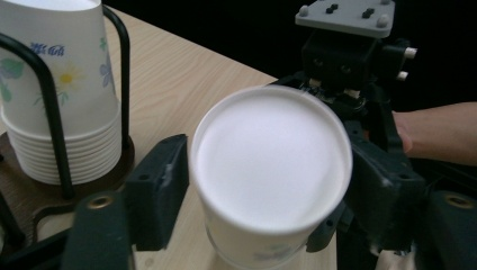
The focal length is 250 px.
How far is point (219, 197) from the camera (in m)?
0.078
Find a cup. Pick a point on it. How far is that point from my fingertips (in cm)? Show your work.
Where the fingertips would meet: at (259, 151), depth ≈ 11.4 cm
Cup: at (270, 155), depth ≈ 8.5 cm
Ahead = object depth - fingertip depth = 8.5 - 11.4 = -2.9 cm
Right of the fingertips ≈ 0.1 cm
Down from the fingertips ≈ 0.0 cm
Distance = sqrt(ahead^2 + right^2 + down^2) = sqrt((-2.9)^2 + 0.1^2 + 0.0^2) = 2.9 cm
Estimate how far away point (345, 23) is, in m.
0.143
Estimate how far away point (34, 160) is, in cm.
16.9
